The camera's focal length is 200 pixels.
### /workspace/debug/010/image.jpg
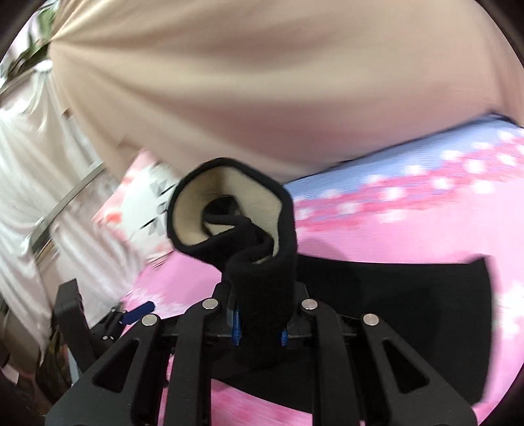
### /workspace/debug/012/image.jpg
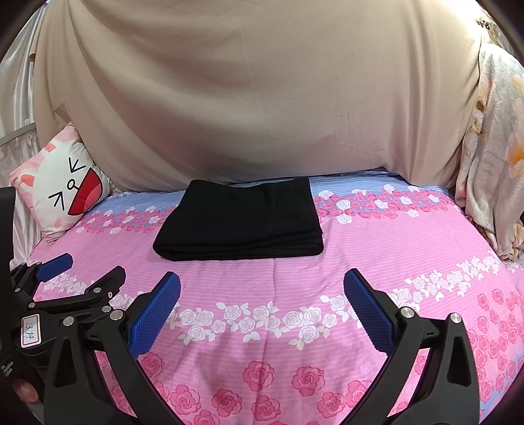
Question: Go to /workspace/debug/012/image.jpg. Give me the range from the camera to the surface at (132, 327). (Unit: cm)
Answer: 5.8

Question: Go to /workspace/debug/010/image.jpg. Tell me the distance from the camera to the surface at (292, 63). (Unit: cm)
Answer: 27.4

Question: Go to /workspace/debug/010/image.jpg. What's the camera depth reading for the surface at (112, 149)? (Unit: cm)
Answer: 63.9

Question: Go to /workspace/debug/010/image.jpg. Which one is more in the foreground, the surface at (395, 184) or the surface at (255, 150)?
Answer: surface at (395, 184)

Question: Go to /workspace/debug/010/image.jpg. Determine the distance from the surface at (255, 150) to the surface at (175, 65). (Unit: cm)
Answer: 29.3

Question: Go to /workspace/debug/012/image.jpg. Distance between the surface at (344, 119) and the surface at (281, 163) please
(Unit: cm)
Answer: 18.7

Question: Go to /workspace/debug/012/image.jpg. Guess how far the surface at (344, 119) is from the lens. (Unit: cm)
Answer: 38.6

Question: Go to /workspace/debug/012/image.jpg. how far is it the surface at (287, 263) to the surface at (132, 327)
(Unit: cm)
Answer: 28.2

